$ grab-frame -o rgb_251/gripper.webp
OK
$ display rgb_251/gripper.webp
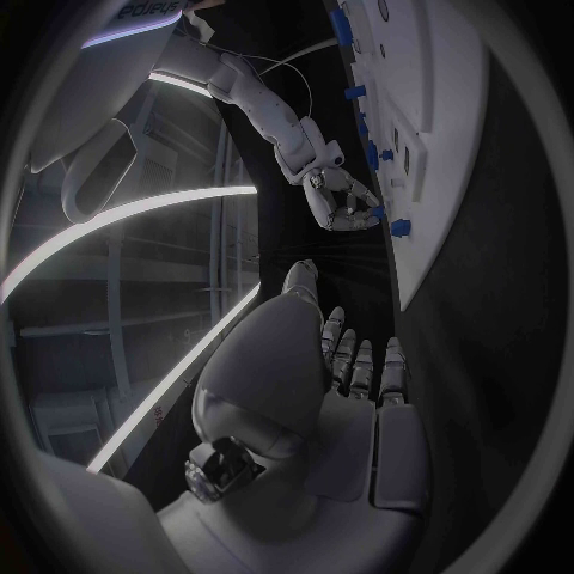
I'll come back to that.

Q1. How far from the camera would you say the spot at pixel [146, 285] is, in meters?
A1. About 1.52 m from the camera.

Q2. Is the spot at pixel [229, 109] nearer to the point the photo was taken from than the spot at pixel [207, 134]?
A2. Yes.

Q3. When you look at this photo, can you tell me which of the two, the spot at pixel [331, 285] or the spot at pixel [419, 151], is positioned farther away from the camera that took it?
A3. It's the spot at pixel [331, 285].

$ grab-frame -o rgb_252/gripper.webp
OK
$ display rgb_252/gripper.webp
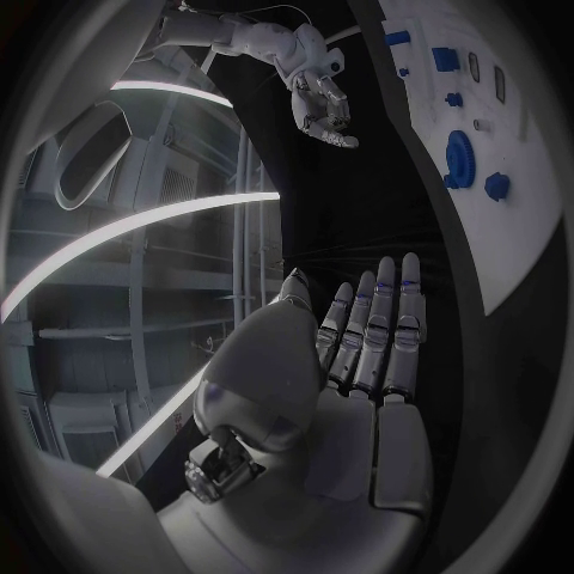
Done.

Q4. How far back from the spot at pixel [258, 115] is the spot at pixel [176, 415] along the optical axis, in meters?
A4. Estimated 0.63 m.

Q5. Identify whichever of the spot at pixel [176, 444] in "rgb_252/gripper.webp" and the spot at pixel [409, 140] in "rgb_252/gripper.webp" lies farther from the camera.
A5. The spot at pixel [176, 444] in "rgb_252/gripper.webp" is further.

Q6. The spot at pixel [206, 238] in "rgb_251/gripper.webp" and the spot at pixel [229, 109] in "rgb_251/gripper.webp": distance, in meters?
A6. I get 1.77 m.

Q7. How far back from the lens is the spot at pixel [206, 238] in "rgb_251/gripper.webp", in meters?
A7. 2.33 m, roughly.

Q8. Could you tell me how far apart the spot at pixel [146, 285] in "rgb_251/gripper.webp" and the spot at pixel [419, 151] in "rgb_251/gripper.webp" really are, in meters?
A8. About 2.32 m apart.

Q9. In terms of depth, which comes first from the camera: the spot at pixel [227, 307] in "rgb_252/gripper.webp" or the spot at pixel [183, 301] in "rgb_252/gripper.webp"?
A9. The spot at pixel [183, 301] in "rgb_252/gripper.webp".

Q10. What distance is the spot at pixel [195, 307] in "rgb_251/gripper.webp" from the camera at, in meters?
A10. Its depth is about 2.13 m.

